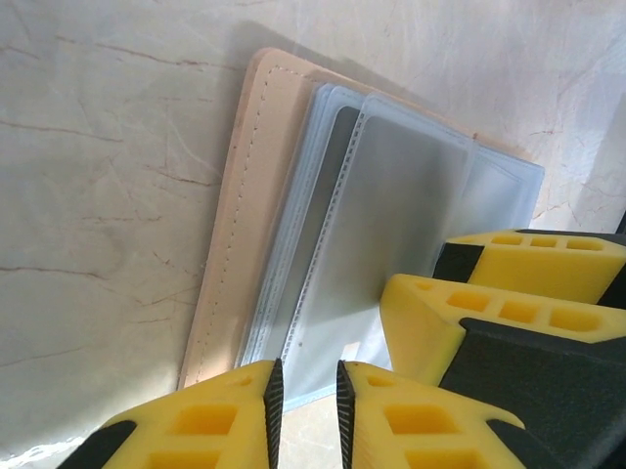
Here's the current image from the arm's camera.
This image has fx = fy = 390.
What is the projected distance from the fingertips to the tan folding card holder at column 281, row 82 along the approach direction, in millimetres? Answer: 22 mm.
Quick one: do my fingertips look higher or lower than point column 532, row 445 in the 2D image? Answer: Higher.
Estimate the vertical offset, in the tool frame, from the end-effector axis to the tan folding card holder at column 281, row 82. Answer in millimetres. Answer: Up 66 mm.
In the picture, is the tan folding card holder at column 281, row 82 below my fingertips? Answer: No.
